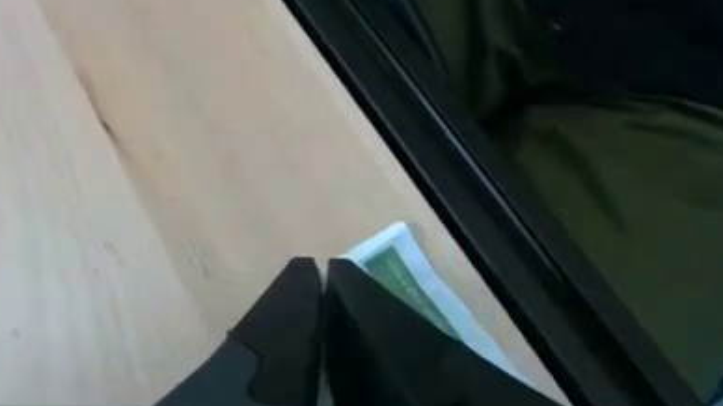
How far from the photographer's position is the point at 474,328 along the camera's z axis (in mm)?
130

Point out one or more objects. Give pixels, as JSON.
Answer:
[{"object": "green-white packet", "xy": [407, 284]}]

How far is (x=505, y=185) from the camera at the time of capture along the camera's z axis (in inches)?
5.72

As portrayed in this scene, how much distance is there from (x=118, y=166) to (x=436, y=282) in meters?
0.073

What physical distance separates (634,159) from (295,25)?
0.629ft

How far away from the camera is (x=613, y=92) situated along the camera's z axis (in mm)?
311

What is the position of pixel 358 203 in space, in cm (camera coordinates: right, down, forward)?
(-0.1, 0.0, 13.7)

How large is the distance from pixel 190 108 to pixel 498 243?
0.249 feet

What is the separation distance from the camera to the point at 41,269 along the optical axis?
11.2 cm

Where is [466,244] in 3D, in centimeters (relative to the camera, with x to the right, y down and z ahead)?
(2.3, 0.9, 14.0)

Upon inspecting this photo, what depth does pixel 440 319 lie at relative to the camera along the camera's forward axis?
0.417 ft

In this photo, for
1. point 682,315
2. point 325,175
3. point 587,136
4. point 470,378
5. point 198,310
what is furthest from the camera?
point 587,136

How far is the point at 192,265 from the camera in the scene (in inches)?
4.75

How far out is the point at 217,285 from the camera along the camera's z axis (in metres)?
0.120

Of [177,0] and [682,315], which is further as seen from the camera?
[682,315]

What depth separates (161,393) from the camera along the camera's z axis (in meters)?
0.108

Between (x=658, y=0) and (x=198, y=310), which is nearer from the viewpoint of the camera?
(x=198, y=310)

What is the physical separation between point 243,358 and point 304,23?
0.111 metres
